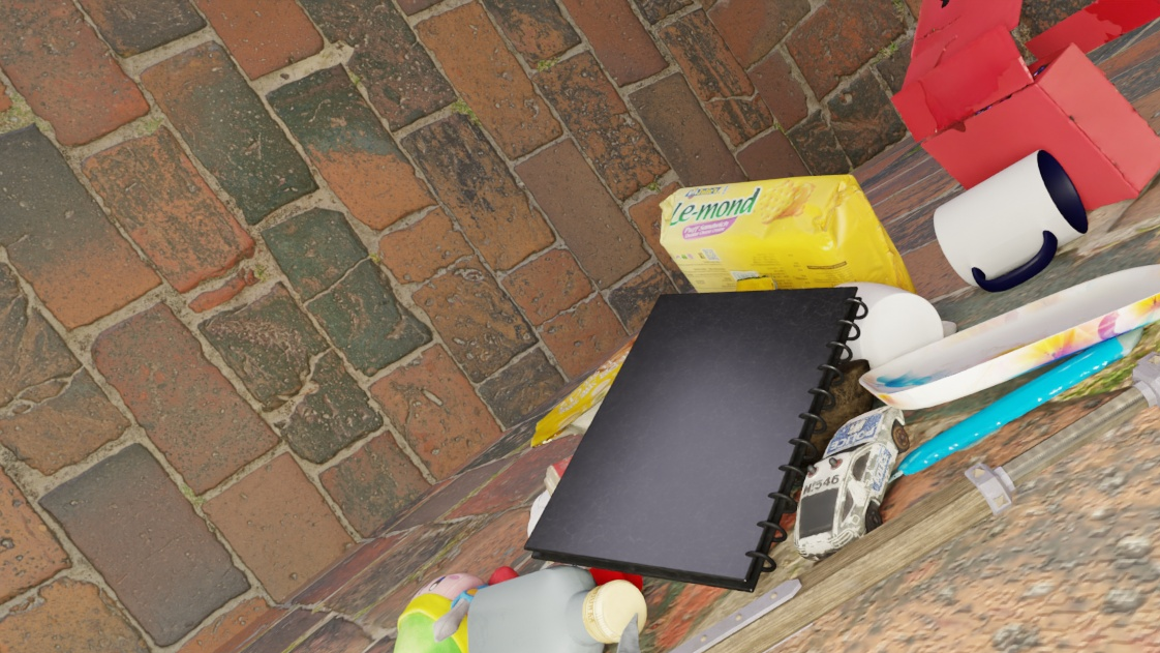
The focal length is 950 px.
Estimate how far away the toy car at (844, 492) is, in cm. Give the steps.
Endpoints: (879, 407), (824, 557)
Real span ≈ 9.1 cm
Span in pixels = √((879 − 824)² + (557 − 407)²) = 160 px
Depth = focal length × real span ÷ span in pixels = 950 × 9.1 ÷ 160 = 54.0 cm
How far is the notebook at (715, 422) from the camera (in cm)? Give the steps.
Endpoints: (525, 547), (856, 290)
Real span ≈ 27.3 cm
Span in pixels = √((856 − 525)² + (547 − 290)²) = 419 px
Depth = focal length × real span ÷ span in pixels = 950 × 27.3 ÷ 419 = 61.9 cm
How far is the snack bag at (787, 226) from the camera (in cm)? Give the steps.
Endpoints: (659, 232), (888, 234)
Real span ≈ 20.9 cm
Span in pixels = √((888 − 659)² + (234 − 232)²) = 229 px
Depth = focal length × real span ÷ span in pixels = 950 × 20.9 ÷ 229 = 86.7 cm
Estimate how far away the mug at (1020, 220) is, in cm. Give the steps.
Endpoints: (948, 263), (1076, 189)
Real span ≈ 12.3 cm
Span in pixels = √((1076 − 948)² + (263 − 189)²) = 148 px
Depth = focal length × real span ÷ span in pixels = 950 × 12.3 ÷ 148 = 79.0 cm
